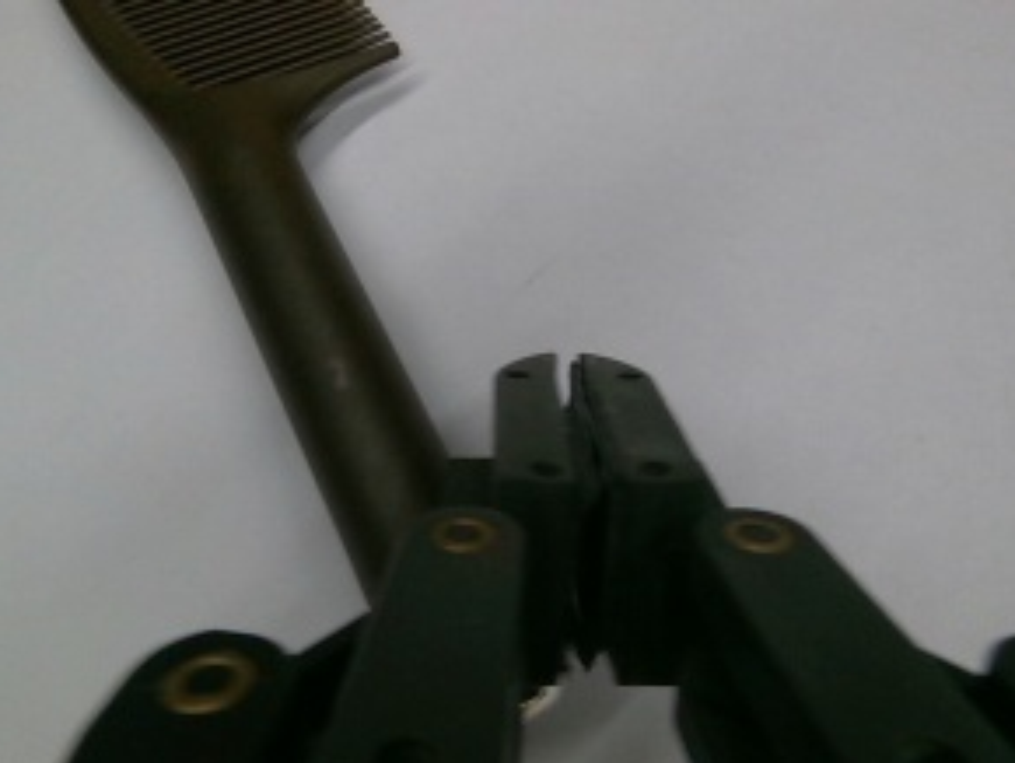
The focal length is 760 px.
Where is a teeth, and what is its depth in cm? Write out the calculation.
Location: (222, 43)
Endpoints: (141, 43), (383, 43)
Apparent size = 383 - 141 = 242 px
Physical size ≈ 4.4 cm
Depth = focal length · physical size / apparent size = 760 · 4.4 / 242 = 13.8 cm
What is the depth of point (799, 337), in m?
0.125
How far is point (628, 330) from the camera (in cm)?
12.6
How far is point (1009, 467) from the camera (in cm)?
11.7
